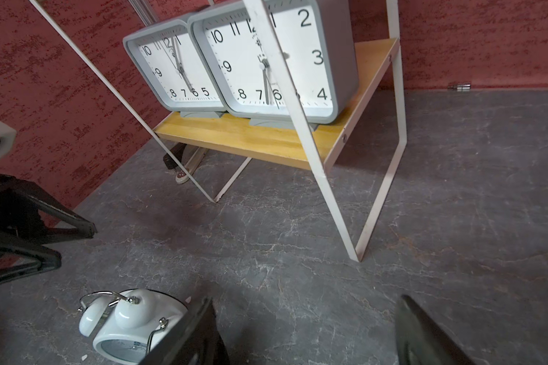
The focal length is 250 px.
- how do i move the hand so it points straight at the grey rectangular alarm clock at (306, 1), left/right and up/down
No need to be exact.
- Right: 0 cm / up: 11 cm.
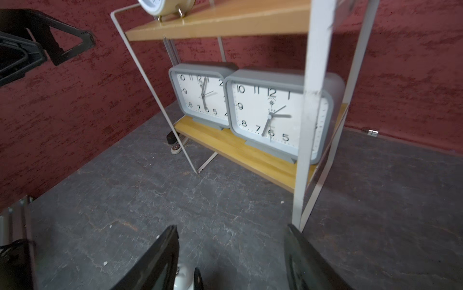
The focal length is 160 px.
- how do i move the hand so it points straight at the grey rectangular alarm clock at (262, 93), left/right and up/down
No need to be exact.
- Right: 4 cm / up: 5 cm.
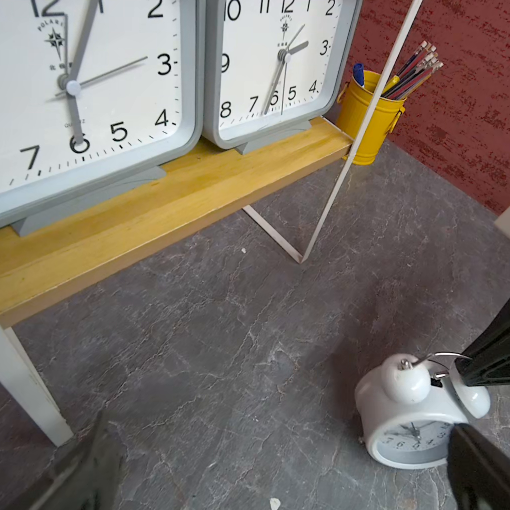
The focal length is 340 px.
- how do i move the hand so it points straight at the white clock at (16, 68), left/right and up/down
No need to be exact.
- Left: 11 cm / up: 9 cm.
